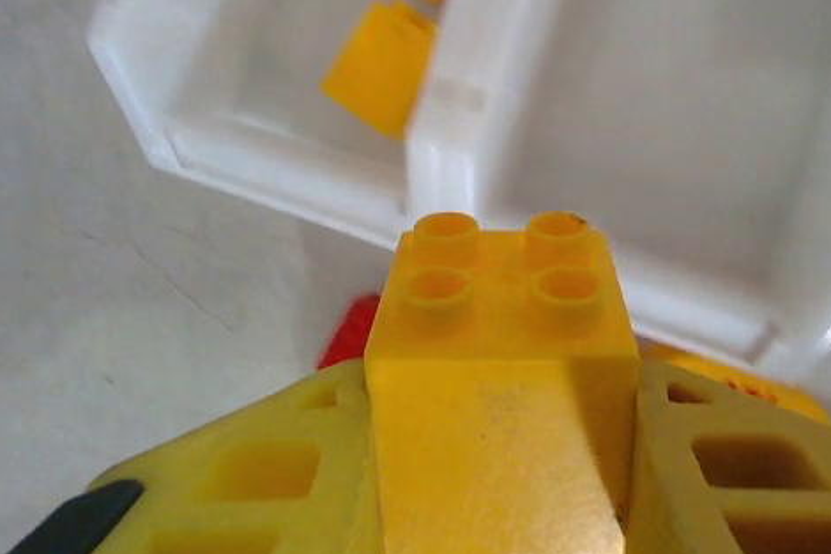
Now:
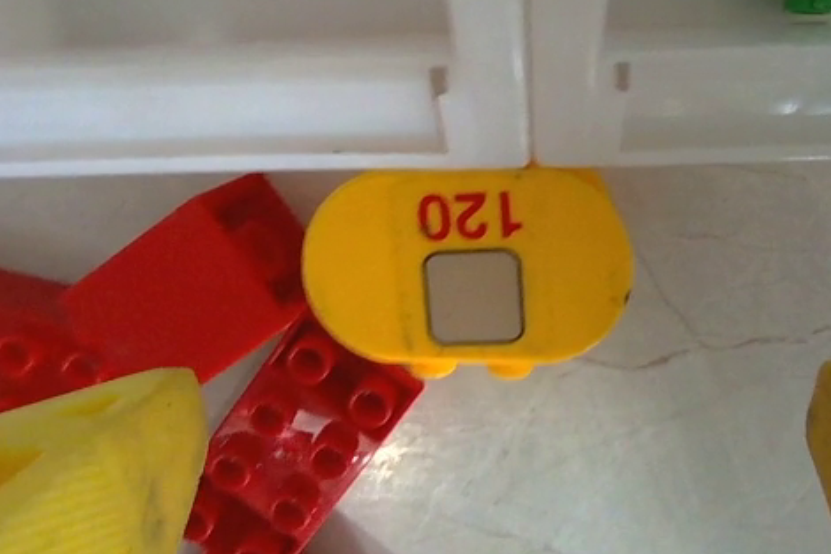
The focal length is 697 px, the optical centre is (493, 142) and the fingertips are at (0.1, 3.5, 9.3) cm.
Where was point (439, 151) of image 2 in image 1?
[748, 362]
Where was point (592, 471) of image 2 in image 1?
out of view
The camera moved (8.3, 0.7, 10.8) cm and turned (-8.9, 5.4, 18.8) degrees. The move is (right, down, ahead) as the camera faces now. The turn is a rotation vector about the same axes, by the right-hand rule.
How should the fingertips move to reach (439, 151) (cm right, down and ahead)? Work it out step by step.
In image 1: (748, 362)
Lens distortion: small
Without the rotation = (748, 362) rotated by (8.9, -5.4, -18.8) degrees = (707, 167)
Shift in x = 707 - 439 = 268 px
Pixels from centre = 707 - 493 = 214 px
Depth = (focal length * move right - pixels from centre * move ahead) / shift = (697 * 8.3 - 214 * 10.8) / 268 = (5785.1 - 2311.2) / 268 = 3473.9 / 268 = 13.0 cm
Right of the camera = (x - centre x) * depth / focal length = (439 - 493) * 13.0 / 697 = -1.0 cm
Down from the camera = (y - centre y) * depth / focal length = (151 - 142) * 13.0 / 697 = 0.2 cm
Offset = (right, down, depth) - fingertips = (-1.0, 0.2, 13.0) - (0.1, 3.5, 9.3) = (-1.1, -3.3, 3.7) cm
Would the fingertips close on that exact spot? no
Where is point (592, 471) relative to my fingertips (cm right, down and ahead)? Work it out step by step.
In image 1: out of view, so can't triangulate
Depth: about 17.0 cm
Right of the camera = (x - centre x) * depth / focal length = (592 - 493) * 17.0 / 697 = 2.4 cm
Down from the camera = (y - centre y) * depth / focal length = (471 - 142) * 17.0 / 697 = 8.0 cm
Offset = (right, down, depth) - fingertips = (2.4, 8.0, 17.0) - (0.1, 3.5, 9.3) = (2.3, 4.5, 7.7) cm
Would the fingertips close on that exact spot? no
